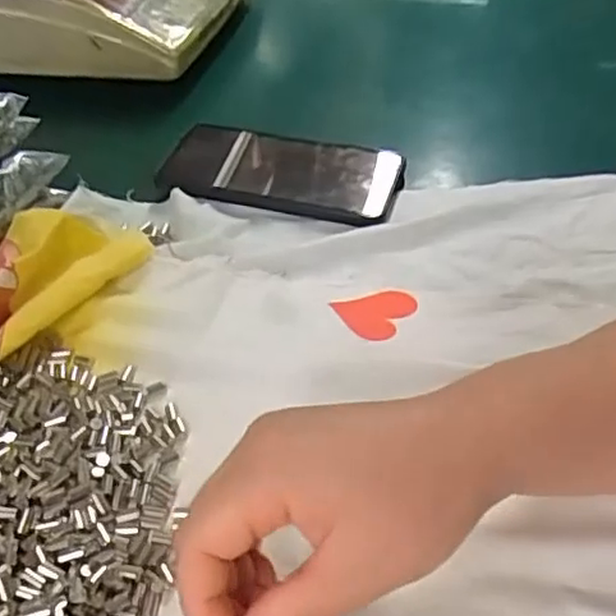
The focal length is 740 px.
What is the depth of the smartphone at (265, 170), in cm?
51.3
